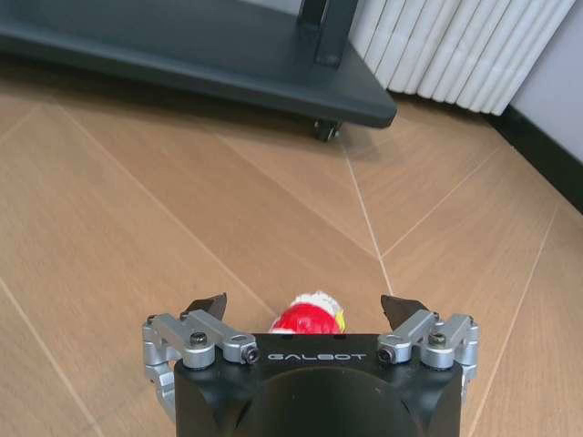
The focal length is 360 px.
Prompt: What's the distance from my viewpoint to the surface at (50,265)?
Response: About 27.2 cm.

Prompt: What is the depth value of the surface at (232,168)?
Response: About 42.8 cm from the camera.

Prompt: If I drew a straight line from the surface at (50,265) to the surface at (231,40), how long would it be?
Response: I'd say 38.9 cm.

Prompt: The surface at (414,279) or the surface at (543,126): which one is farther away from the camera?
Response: The surface at (543,126) lies farther out.

